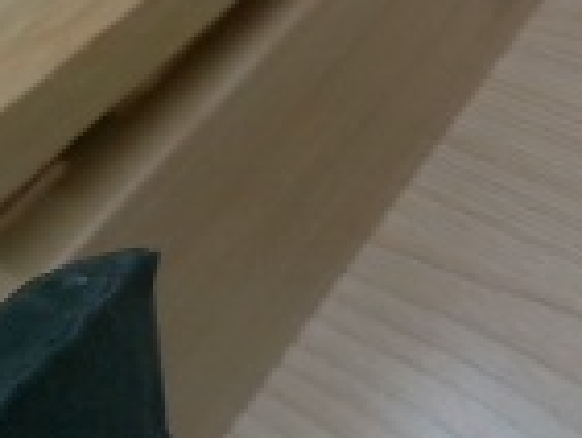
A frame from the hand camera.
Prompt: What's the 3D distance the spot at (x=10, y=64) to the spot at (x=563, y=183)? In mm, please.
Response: 139 millimetres.

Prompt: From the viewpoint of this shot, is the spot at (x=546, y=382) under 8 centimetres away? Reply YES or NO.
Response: NO.

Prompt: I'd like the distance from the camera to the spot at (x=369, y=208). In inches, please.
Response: 8.4 inches.

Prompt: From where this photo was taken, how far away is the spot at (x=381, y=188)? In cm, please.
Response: 21.7 centimetres.

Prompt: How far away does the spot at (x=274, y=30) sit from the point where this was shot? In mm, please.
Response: 159 millimetres.

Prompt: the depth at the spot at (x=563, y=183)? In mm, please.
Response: 220 millimetres.

